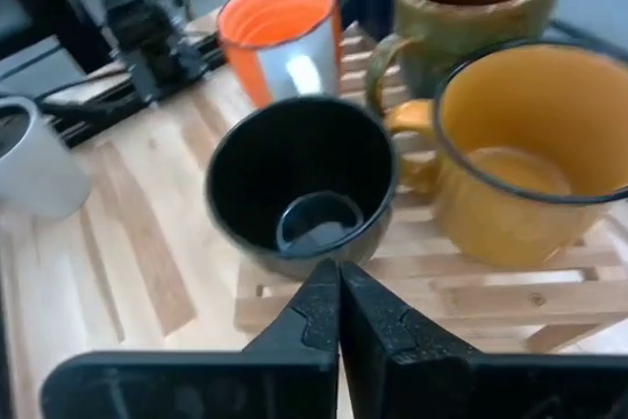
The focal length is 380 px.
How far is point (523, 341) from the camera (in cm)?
38.4
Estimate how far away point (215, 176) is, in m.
0.219
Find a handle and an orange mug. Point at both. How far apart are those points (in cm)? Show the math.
Handle: at (409, 116), depth ~ 22.7 cm
Orange mug: at (276, 68), depth ~ 25.7 cm
Gap in the image plane ~ 9.2 cm
Depth gap = 25.7 - 22.7 = 3.0 cm
Straight-line distance = sqrt(gap in the image plane**2 + depth gap**2) = sqrt(9.2**2 + 3.0**2) = 9.7 cm
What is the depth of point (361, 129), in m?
0.233
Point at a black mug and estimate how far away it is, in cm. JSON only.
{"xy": [301, 182], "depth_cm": 28.1}
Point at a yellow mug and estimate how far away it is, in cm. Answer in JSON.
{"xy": [544, 118], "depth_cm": 24.1}
